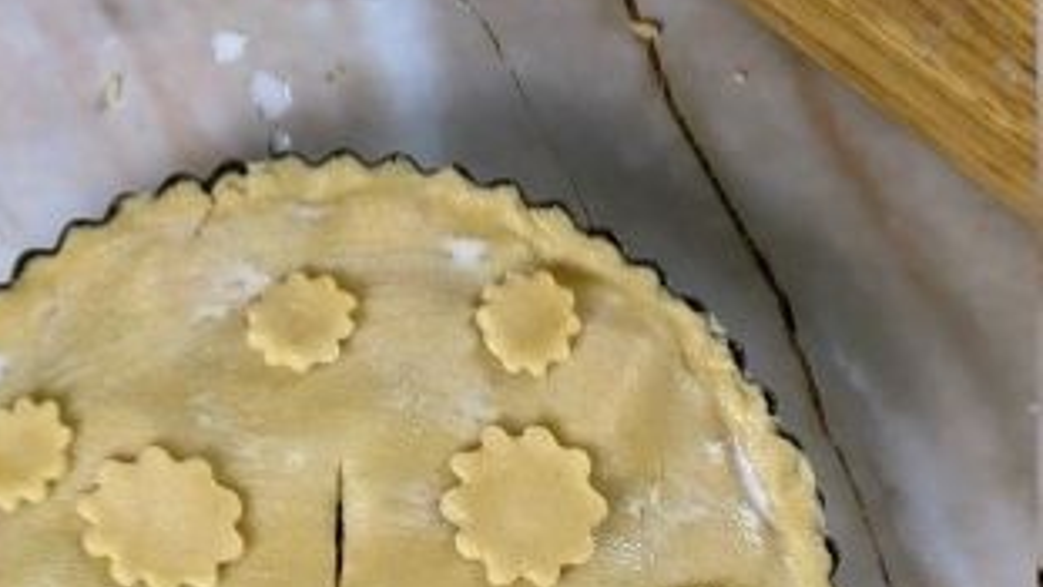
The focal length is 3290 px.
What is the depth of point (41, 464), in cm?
80.4
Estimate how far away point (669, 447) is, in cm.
81.8
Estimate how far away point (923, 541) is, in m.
0.892
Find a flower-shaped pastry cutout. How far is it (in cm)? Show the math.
Position in the image: (162, 521)
Endpoints: (78, 501), (243, 545)
Span in pixels = √((243 − 78)² + (545 − 501)²) = 171 px
True span ≈ 4.2 cm
Distance = focal length × true span / span in pixels = 3290 × 4.2 / 171 = 80.8 cm
